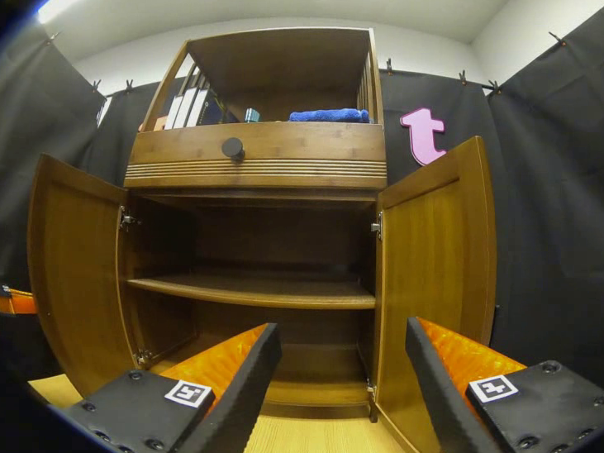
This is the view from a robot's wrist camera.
Say the depth of the shoe cabinet at 258,155.
A) 4.1 in
B) 42.3 in
C) 9.0 in
D) 19.5 in
D)
the camera and the point at 388,72 less than 30 in apart?
A) Yes
B) No
B)
Tell me the distance from the viewpoint to the folded blue cloth at 328,116.
A) 21.0 in
B) 2.1 in
C) 4.5 in
D) 9.8 in
A)
